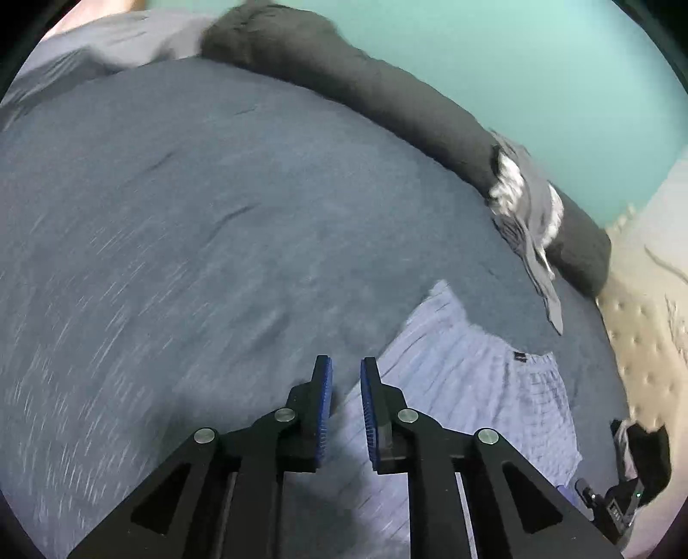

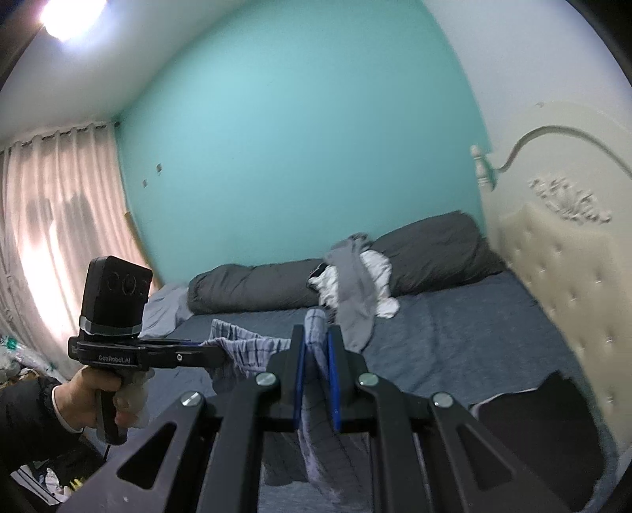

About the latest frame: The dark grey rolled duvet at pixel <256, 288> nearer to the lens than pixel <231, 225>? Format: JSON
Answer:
{"answer": true}
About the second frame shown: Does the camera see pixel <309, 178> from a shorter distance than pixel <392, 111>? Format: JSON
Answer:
{"answer": false}
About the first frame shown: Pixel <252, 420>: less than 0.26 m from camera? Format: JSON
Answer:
{"answer": true}
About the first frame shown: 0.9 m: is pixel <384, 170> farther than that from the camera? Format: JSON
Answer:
{"answer": false}
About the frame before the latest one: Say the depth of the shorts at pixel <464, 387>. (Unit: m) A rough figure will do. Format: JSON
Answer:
{"answer_m": 0.23}
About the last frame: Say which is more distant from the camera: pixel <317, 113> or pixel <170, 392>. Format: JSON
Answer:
{"answer": "pixel <317, 113>"}
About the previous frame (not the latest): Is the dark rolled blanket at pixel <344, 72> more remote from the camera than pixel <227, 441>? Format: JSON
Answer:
{"answer": true}
